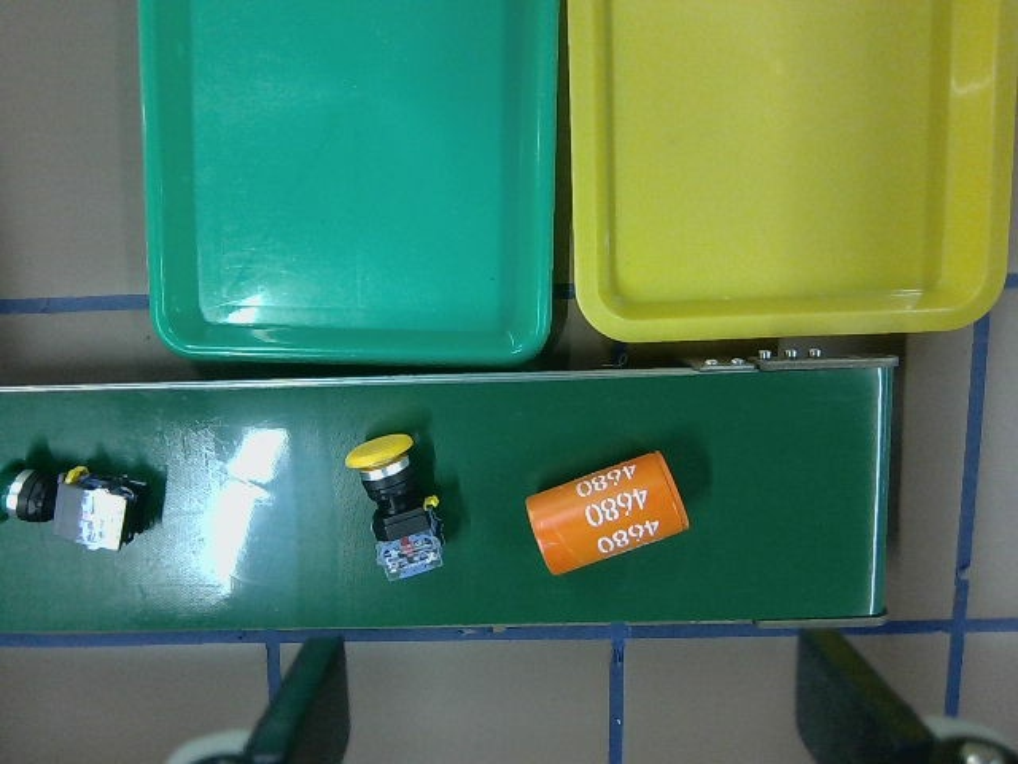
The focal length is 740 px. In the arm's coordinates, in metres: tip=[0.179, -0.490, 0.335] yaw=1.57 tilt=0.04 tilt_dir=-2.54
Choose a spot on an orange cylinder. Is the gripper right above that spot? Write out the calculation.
Orange cylinder: pixel (621, 508)
Going straight down, the gripper lands at: (543, 443)
Error right in the picture ≈ 0.041 m
Error up in the picture ≈ -0.032 m
Picture right, in the arm's axes = (cos(yaw), sin(yaw)) = (cos(1.57), sin(1.57)) = (0.001, 1.000)
Picture up, in the arm's axes = (-sin(yaw), cos(yaw)) = (-1.000, 0.001)
Move = error right × picture right + error up × picture up = 0.041 × (0.001, 1.000) + (-0.032) × (-1.000, 0.001) = (0.032, 0.041) m
New position = tip + move = (0.179, -0.490) + (0.032, 0.041) = (0.211, -0.449) m
Distance to move = √(0.032² + 0.041²) = 0.052 m
Lined up (within 0.02 m)? 0.052 ≥ 0.02, so no
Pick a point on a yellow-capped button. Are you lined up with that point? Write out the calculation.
Yellow-capped button: pixel (379, 452)
Going straight down, the gripper lands at: (543, 443)
Error right in the picture ≈ -0.092 m
Error up in the picture ≈ 0.000 m
Picture right, in the arm's axes = (cos(yaw), sin(yaw)) = (cos(1.57), sin(1.57)) = (0.001, 1.000)
Picture up, in the arm's axes = (-sin(yaw), cos(yaw)) = (-1.000, 0.001)
Move = error right × picture right + error up × picture up = -0.092 × (0.001, 1.000) + 0.000 × (-1.000, 0.001) = (0.000, -0.092) m
New position = tip + move = (0.179, -0.490) + (0.000, -0.092) = (0.179, -0.582) m
Distance to move = √(0.000² + (-0.092)²) = 0.092 m
Lined up (within 0.02 m)? 0.092 ≥ 0.02, so no
